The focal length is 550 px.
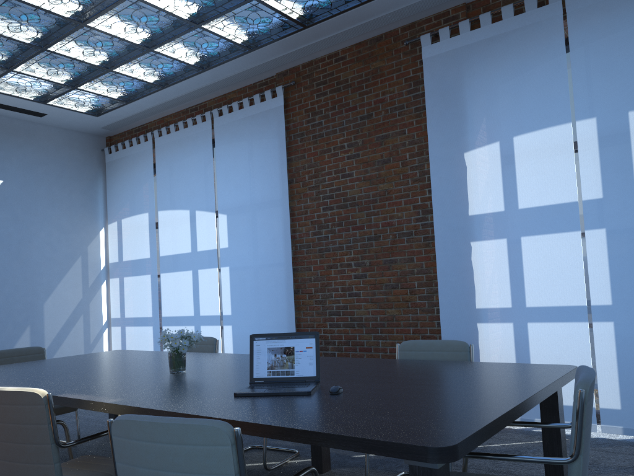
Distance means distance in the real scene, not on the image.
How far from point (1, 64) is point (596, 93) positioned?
6081 mm

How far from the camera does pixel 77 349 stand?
8282mm

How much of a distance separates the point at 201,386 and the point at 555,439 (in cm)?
197

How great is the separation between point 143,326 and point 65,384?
480cm

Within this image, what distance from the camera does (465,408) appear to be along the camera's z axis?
2.18 m

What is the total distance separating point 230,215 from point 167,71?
1.88 m

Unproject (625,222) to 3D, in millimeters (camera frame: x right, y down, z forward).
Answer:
(2460, -300, 4373)

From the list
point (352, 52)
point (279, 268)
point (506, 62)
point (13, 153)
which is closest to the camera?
point (506, 62)

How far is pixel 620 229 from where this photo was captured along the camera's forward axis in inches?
173

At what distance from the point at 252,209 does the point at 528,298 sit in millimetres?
3470

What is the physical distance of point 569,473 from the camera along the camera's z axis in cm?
203

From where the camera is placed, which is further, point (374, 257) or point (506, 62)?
point (374, 257)

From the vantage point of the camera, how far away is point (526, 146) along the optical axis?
4844 millimetres

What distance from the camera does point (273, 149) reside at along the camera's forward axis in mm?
6644

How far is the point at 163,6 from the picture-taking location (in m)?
5.08

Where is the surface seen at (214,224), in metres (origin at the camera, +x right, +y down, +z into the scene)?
(-1.36, -0.47, 7.25)

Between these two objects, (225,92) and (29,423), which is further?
(225,92)

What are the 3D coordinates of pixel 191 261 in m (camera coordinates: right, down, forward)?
(-1.73, 0.03, 7.53)

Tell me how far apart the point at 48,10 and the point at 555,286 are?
516cm

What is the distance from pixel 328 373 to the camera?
331 centimetres

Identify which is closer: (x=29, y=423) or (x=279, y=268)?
(x=29, y=423)

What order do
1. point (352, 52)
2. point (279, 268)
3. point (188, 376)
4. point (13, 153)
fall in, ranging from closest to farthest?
point (188, 376) → point (352, 52) → point (279, 268) → point (13, 153)

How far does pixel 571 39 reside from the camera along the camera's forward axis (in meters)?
4.63
